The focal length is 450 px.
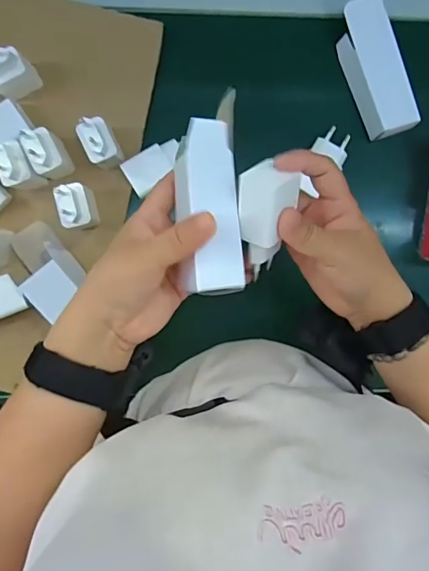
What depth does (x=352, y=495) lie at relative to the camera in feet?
0.670

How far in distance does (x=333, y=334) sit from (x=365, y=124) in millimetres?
247

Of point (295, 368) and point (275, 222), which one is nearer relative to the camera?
point (275, 222)

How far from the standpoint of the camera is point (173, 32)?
1.481 ft

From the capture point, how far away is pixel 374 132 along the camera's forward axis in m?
0.453

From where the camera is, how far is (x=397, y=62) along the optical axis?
1.409ft

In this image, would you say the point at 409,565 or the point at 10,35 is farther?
the point at 10,35

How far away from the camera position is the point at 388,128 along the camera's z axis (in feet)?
1.419

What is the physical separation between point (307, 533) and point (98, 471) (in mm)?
103

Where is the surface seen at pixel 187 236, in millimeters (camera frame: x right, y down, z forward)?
(-16, -30, 268)

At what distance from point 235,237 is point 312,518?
162 millimetres

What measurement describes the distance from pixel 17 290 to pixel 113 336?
0.196 meters

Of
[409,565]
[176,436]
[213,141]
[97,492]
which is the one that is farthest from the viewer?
[213,141]

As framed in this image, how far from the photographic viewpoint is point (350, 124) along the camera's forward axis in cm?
47.3

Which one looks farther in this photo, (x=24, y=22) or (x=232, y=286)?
(x=24, y=22)

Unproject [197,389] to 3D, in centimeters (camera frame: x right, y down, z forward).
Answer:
(-1.2, 7.8, 35.7)

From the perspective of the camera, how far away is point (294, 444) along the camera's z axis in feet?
0.799

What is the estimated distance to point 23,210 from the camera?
47.0cm

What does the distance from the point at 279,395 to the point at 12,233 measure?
12.67 inches

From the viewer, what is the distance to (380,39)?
0.425 metres

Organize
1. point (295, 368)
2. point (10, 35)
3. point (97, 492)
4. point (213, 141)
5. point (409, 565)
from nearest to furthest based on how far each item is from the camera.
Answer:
point (409, 565) → point (97, 492) → point (213, 141) → point (295, 368) → point (10, 35)

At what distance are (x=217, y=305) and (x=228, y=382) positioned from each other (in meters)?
0.152

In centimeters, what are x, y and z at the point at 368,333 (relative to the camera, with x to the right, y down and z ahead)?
(11.2, 3.4, 32.7)
